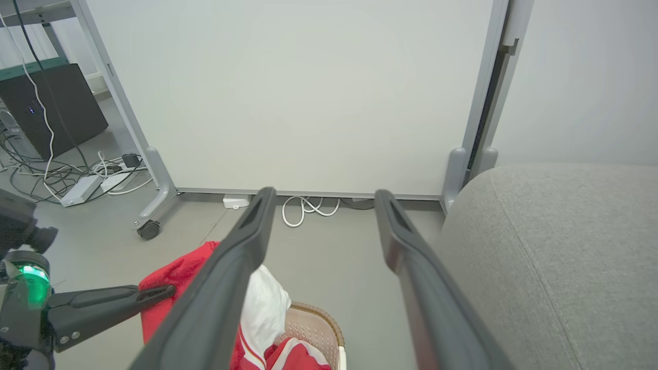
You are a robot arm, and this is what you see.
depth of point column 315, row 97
Around 25.4 in

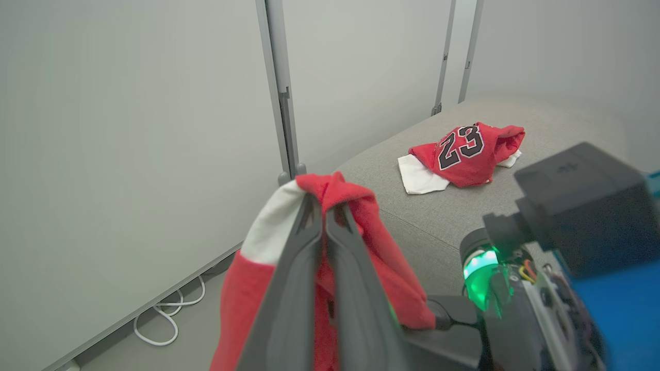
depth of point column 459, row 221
Around 16.4 in

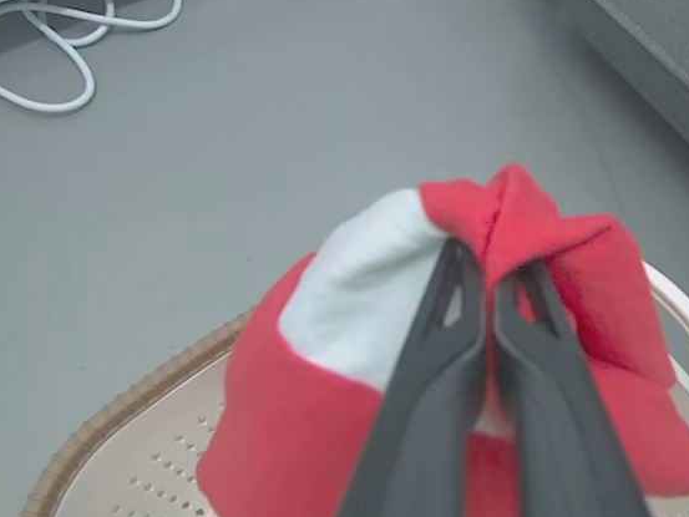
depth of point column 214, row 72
Around 23.3 in

